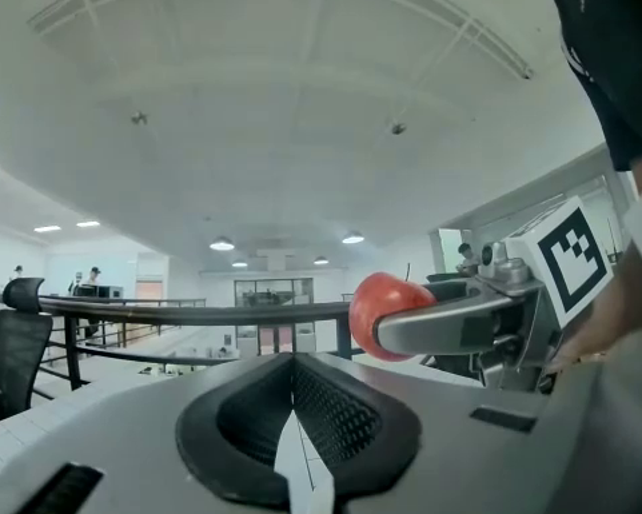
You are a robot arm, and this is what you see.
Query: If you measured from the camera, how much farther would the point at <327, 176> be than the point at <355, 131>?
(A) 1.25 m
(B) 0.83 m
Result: (B) 0.83 m
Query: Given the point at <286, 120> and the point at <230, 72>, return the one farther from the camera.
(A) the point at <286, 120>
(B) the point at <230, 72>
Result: (A) the point at <286, 120>
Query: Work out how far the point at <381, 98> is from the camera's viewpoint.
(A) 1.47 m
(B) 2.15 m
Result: (B) 2.15 m
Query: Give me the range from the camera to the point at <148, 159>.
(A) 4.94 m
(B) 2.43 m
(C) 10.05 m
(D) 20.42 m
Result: (B) 2.43 m
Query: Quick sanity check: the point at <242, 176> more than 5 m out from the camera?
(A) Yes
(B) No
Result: (B) No
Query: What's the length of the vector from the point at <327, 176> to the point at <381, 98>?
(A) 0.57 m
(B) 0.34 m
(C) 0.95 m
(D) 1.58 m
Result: (D) 1.58 m
